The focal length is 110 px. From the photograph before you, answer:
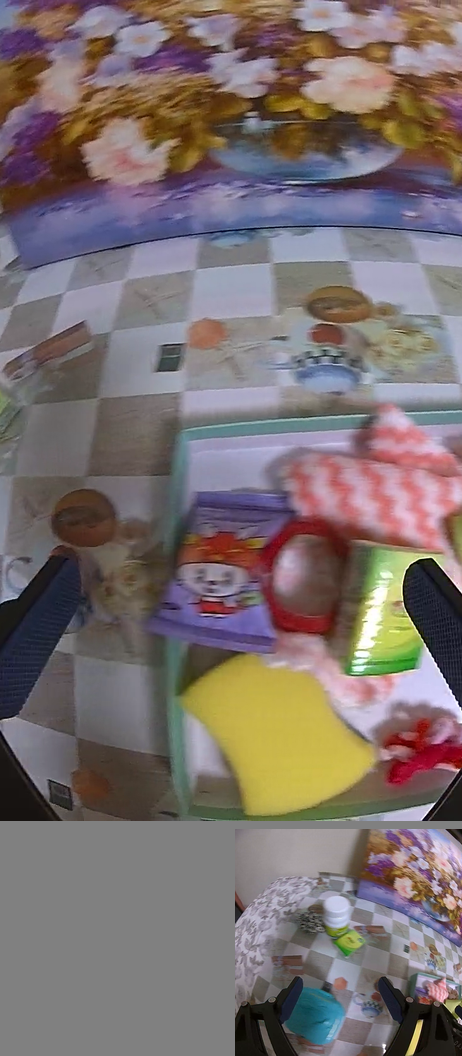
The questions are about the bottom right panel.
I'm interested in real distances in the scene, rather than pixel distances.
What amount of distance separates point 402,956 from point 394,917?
0.137 m

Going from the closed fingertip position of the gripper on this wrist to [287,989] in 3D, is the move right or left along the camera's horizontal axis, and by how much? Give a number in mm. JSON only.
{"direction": "left", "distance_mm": 43}

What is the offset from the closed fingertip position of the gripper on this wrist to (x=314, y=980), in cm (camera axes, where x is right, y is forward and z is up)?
(-6.5, 9.3, -4.2)

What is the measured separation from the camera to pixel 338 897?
0.207 meters

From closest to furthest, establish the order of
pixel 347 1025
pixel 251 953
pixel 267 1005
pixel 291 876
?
pixel 267 1005 < pixel 347 1025 < pixel 251 953 < pixel 291 876

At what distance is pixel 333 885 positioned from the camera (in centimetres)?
38.6

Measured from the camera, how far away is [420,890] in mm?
271

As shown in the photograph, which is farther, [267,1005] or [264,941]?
[264,941]

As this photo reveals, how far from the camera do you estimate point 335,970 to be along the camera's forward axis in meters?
0.238

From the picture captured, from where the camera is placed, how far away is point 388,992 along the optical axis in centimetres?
8.8

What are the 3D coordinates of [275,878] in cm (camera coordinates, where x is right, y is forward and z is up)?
(-44.4, 46.3, 41.1)

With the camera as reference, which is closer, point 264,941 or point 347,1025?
point 347,1025

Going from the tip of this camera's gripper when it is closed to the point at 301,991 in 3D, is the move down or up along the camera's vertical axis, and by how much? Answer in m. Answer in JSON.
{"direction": "down", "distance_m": 0.028}

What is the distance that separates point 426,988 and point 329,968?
27.0 cm

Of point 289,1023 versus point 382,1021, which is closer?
point 289,1023

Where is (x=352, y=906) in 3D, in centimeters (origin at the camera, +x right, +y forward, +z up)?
(1.3, 34.1, 11.9)

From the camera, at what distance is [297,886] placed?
1.260ft

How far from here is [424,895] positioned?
278 mm

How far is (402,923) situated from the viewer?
32.9cm

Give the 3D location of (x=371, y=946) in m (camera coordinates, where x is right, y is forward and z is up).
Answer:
(0.060, 0.277, -0.009)

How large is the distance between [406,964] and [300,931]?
30.8 centimetres

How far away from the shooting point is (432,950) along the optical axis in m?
0.293

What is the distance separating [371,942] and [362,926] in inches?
2.21

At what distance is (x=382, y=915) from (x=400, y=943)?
0.110 metres

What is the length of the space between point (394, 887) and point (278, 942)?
399 mm

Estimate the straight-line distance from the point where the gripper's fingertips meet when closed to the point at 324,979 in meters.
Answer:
0.113

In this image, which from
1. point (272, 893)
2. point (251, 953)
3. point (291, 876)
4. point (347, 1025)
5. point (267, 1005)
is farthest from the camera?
point (291, 876)
